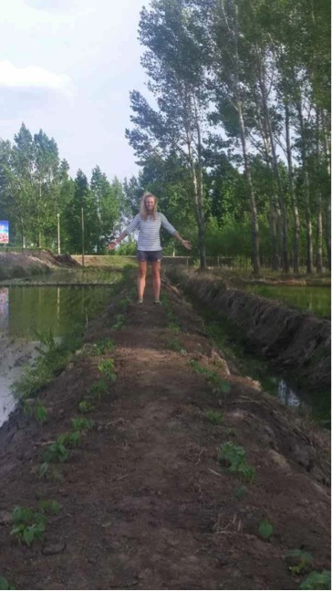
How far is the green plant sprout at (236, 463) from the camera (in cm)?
451.6
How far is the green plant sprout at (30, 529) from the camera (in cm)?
355.9
